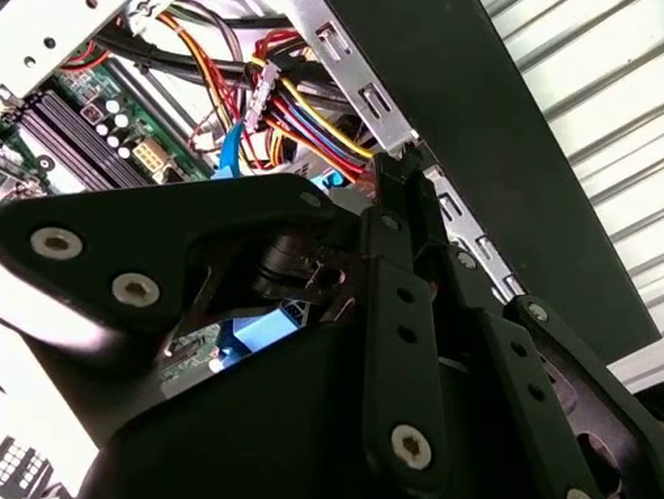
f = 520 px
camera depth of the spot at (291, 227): 11 cm
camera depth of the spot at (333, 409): 7 cm
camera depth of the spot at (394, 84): 15 cm
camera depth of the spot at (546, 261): 19 cm
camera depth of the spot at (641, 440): 9 cm
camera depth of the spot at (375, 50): 15 cm
